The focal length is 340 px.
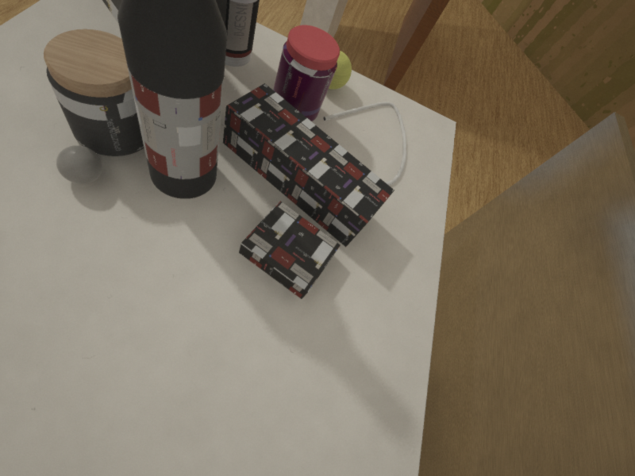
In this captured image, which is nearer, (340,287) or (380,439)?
(380,439)

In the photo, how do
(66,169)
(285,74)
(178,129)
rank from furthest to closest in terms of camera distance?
(285,74) → (66,169) → (178,129)

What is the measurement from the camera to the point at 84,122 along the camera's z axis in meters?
0.342

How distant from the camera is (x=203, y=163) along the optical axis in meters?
0.356

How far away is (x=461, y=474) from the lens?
54.5cm

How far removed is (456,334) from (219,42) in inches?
26.58

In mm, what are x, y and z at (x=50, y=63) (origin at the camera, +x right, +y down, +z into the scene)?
(-241, -157, 304)

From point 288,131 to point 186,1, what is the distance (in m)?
0.192

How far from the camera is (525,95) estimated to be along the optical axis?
89.21 inches

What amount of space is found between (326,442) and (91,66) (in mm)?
423

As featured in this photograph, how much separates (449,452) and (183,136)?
2.127 ft

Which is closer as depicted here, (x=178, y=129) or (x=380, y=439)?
(x=178, y=129)

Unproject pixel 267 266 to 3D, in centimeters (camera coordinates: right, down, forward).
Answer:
(-5.4, 3.1, 37.0)

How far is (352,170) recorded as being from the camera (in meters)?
0.408

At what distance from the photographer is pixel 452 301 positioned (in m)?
0.764

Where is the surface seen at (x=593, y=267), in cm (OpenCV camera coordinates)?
(38.8, 4.2, 47.4)

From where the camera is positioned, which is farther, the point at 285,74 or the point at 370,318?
the point at 285,74

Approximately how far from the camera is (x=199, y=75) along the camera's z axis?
25.9 centimetres

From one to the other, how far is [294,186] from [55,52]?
26.1 cm

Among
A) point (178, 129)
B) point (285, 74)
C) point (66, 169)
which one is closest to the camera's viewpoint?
point (178, 129)

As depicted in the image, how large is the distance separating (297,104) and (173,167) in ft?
0.671

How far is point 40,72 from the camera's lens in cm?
41.3

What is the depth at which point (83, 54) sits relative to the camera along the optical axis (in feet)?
1.050
